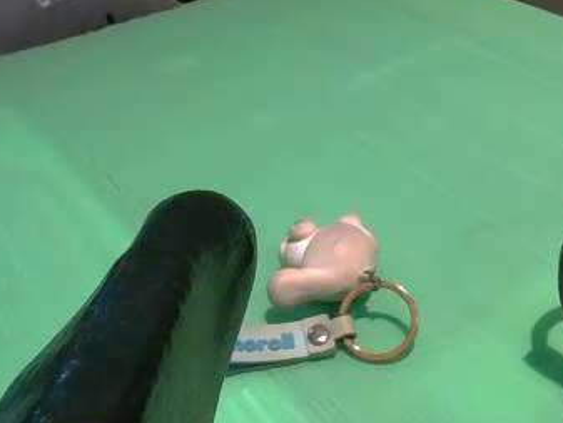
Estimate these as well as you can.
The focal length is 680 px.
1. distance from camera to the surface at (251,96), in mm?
Around 388 millimetres.
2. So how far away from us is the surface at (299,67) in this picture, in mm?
Around 411 millimetres.
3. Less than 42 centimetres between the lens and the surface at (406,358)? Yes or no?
Yes.
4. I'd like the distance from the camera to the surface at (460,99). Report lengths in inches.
Around 14.4 inches.
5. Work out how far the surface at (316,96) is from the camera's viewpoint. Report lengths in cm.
Around 38.2 centimetres.
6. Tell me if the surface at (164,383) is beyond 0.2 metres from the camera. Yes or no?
No.
